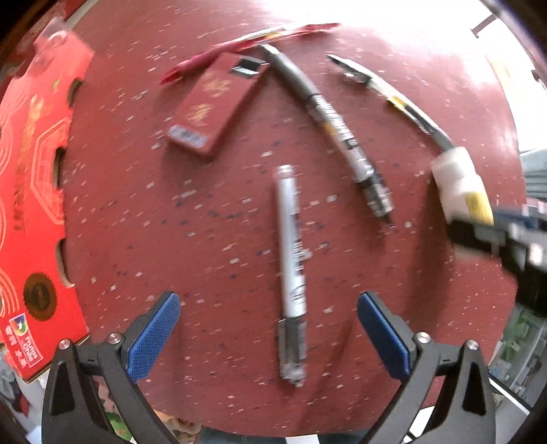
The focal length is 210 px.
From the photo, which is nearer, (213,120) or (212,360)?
(213,120)

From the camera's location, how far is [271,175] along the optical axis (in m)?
0.134

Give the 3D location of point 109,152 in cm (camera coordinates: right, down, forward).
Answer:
(-13.7, -6.9, 13.3)

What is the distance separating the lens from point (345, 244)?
0.450 feet

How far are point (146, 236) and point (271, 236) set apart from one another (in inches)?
3.63

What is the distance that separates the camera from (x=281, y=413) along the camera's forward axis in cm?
14.4

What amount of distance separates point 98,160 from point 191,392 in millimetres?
227

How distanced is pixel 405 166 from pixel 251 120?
0.121 metres

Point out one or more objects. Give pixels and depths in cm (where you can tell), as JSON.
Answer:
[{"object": "red table", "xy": [137, 212], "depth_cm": 13.5}, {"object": "grey pen", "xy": [335, 130], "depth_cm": 12.2}, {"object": "white marker", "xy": [291, 260], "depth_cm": 12.8}, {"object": "red card box", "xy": [215, 106], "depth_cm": 12.0}, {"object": "red carton", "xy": [31, 191]}, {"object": "bottle", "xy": [462, 191]}]

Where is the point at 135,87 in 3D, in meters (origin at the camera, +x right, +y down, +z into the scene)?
(-0.122, -0.133, 0.128)

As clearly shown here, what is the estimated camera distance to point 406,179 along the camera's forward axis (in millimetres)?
134

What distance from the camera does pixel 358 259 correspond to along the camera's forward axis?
0.450 feet

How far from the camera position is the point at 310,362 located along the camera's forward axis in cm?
14.3

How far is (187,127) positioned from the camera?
0.122 m

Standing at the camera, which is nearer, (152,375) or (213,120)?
(213,120)

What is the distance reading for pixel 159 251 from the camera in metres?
0.137

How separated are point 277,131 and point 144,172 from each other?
0.334 ft
